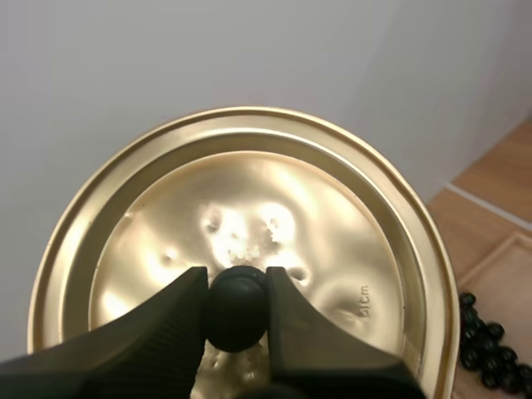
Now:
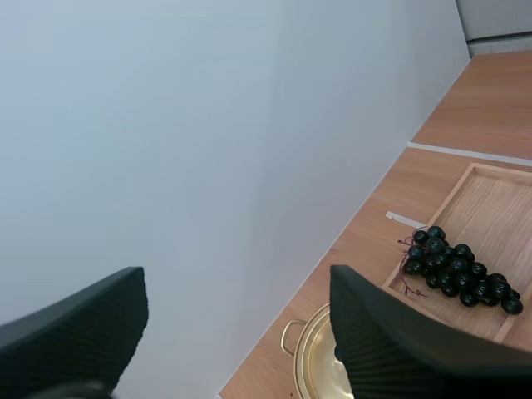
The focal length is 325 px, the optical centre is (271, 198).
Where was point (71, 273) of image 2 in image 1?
hidden
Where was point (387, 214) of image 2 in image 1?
hidden
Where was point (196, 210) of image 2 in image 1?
hidden
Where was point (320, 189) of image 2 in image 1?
hidden
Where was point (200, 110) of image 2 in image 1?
hidden
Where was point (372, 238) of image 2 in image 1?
hidden
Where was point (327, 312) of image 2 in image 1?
hidden
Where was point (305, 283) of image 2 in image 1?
hidden
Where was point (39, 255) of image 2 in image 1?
hidden
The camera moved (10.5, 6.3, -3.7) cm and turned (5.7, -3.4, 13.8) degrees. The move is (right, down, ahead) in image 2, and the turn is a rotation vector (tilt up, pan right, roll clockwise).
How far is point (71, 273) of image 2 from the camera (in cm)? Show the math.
In image 1: hidden, so can't triangulate
Depth by eye ~ 37.9 cm
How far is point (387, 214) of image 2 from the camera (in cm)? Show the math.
In image 1: hidden, so can't triangulate
Depth by eye ~ 59.6 cm
